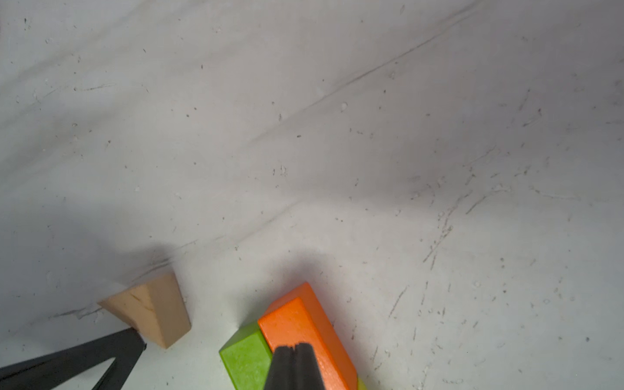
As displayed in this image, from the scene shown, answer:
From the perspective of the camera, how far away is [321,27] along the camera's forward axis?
0.621 feet

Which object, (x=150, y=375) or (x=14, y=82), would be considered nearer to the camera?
(x=150, y=375)

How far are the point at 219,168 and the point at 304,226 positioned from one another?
0.230 ft

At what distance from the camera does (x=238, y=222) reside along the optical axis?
0.195 meters

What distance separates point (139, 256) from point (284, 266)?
11.1cm

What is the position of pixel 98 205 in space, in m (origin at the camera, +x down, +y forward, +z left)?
(0.008, 0.213, 0.165)

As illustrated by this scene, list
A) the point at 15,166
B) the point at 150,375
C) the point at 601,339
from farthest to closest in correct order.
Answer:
the point at 15,166 → the point at 150,375 → the point at 601,339

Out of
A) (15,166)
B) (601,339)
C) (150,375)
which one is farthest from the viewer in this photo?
(15,166)

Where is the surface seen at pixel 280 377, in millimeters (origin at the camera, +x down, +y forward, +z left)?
(45, 77, 9)

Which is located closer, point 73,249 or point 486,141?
point 486,141

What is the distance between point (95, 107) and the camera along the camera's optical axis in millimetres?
214

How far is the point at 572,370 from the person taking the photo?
6.62 inches

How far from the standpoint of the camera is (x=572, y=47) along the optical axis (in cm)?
17.0

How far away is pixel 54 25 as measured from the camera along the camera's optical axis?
0.221m

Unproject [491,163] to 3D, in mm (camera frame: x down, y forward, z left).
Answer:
(-17, 175, -101)

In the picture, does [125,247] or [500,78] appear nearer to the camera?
[500,78]

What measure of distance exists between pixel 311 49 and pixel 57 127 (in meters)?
0.209

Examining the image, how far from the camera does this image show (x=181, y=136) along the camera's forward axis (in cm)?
20.2

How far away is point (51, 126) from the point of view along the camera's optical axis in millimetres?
220

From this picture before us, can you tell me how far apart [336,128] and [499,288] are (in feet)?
0.416

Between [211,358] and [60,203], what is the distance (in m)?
0.166

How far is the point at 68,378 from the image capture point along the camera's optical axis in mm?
147

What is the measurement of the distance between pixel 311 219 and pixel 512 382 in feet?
0.461
